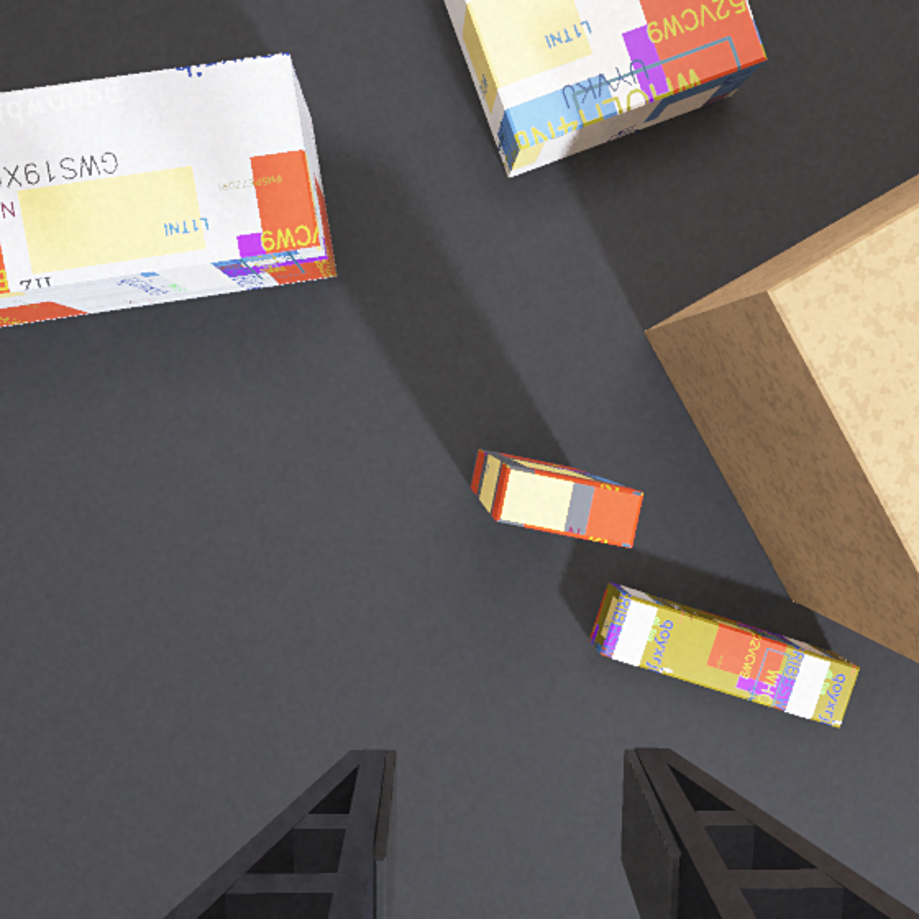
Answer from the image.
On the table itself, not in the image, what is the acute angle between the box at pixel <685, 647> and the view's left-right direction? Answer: About 18°
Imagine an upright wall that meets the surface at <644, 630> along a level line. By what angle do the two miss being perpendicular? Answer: About 0°
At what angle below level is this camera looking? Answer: About 86°
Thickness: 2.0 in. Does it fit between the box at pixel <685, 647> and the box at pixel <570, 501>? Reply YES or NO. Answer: NO
